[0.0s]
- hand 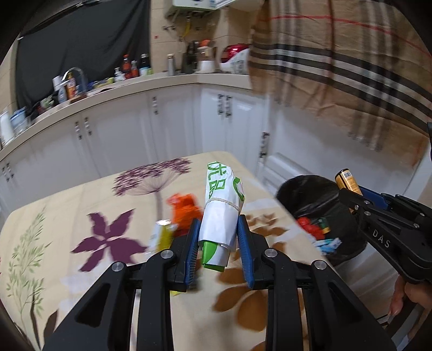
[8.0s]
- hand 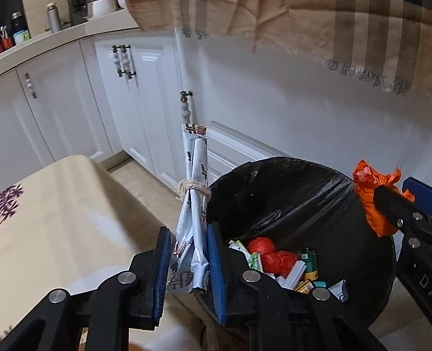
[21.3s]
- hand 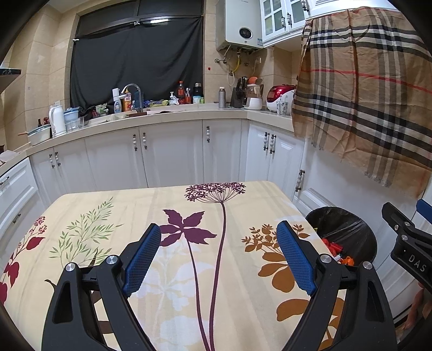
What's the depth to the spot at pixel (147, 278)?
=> Its depth is about 21.1 cm.
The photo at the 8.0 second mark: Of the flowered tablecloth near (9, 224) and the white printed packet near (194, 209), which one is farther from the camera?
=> Probably the flowered tablecloth.
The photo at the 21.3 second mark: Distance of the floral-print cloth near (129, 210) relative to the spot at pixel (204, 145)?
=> About 88.2 cm, straight-line.
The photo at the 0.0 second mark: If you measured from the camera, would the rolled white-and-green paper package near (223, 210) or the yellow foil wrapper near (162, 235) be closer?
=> It looks like the rolled white-and-green paper package is nearer.
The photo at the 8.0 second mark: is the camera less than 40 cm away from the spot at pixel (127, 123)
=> no
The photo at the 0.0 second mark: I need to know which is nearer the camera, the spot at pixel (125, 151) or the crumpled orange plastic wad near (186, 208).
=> Pretty sure it's the crumpled orange plastic wad near (186, 208).
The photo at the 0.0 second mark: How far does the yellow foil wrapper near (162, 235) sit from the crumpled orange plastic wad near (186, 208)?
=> Close to 4.6 cm.
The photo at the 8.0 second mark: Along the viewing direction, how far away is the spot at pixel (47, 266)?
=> Estimated at 14.0 cm.
